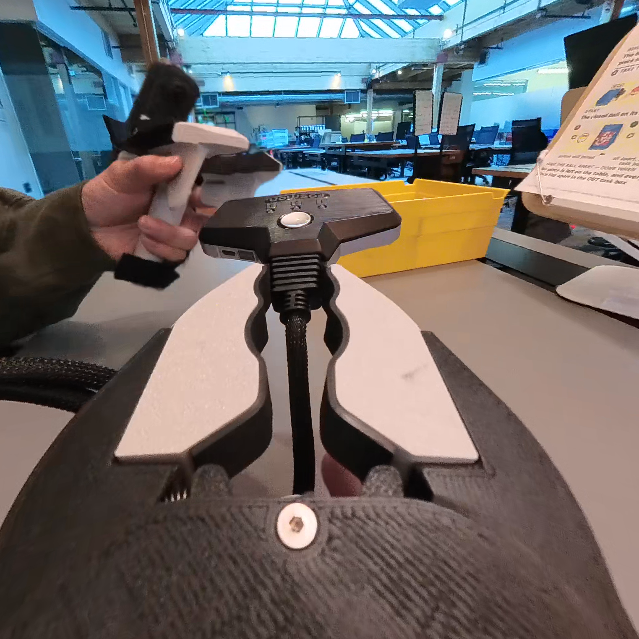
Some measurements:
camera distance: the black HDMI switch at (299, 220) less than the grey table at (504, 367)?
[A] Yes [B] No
A
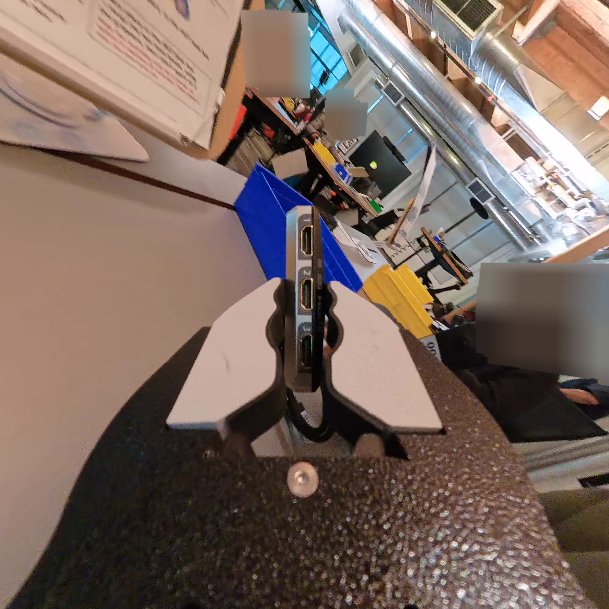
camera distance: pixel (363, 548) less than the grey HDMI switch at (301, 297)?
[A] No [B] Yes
B
